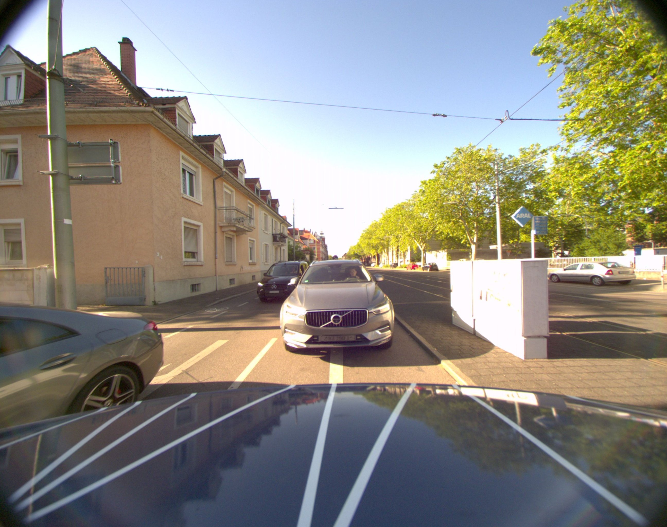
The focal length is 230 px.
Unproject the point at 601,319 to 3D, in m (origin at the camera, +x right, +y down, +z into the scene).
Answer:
(6.54, 1.31, 5.75)

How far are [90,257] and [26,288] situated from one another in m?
4.07

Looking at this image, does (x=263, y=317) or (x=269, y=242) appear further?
(x=269, y=242)

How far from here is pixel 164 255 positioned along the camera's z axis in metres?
9.91

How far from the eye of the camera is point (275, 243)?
26.8 meters

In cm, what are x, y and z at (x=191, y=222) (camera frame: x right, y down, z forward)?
(-721, -217, 1182)

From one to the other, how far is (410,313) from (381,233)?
59797mm

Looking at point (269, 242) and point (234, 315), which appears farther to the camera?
point (269, 242)

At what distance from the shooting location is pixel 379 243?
238 ft

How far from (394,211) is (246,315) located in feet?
149

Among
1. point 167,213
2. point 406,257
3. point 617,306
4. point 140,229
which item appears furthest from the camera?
point 406,257

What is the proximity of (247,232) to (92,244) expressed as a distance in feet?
28.6

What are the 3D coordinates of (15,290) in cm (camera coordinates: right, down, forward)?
(-791, 59, 580)

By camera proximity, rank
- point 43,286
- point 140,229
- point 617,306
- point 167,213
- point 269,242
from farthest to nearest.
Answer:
point 269,242, point 167,213, point 140,229, point 617,306, point 43,286

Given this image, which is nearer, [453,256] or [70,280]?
[70,280]

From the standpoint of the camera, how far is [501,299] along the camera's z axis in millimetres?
3581

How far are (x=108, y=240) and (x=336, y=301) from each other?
10.5m

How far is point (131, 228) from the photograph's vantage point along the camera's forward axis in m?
9.21

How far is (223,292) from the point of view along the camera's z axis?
1424 centimetres

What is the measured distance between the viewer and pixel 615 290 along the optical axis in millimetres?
12203

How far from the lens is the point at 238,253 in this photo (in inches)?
681

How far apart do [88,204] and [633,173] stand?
81.3ft

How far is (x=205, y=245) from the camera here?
42.8 feet
